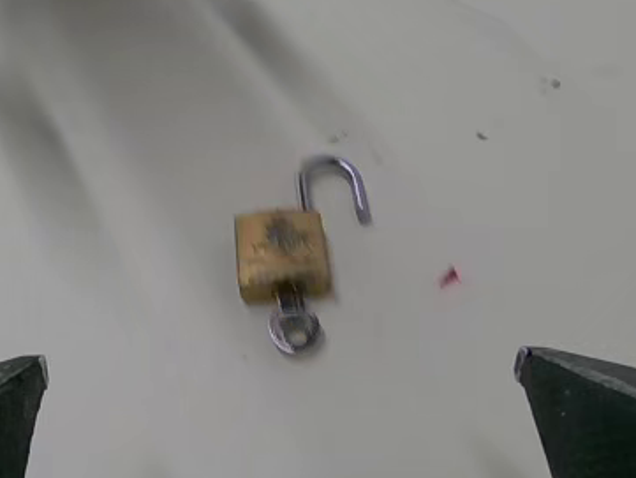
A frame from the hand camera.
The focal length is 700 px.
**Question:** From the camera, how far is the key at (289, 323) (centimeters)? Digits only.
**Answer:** 17.9

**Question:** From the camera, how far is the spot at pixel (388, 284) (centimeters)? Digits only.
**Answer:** 18.9

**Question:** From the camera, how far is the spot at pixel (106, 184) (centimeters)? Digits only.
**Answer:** 20.7

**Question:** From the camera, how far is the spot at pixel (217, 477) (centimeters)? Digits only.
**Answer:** 15.5

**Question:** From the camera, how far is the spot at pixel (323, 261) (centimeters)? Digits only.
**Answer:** 18.0

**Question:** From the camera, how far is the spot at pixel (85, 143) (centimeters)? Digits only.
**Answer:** 21.7

